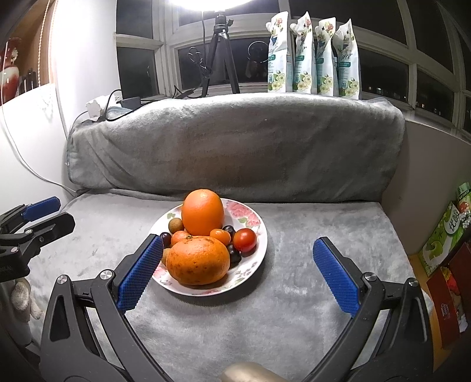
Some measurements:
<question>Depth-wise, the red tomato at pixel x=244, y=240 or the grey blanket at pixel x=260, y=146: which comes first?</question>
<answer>The red tomato.</answer>
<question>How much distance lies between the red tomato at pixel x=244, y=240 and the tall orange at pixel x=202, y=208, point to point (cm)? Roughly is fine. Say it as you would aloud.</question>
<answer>Seven centimetres.</answer>
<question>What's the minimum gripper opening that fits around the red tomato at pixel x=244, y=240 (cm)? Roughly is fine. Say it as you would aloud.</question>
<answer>Three centimetres.</answer>
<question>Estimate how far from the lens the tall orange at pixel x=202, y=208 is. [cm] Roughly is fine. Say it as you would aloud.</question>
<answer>Twenty-four centimetres.</answer>
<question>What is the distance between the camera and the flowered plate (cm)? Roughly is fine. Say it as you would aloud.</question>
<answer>Twenty-nine centimetres.</answer>
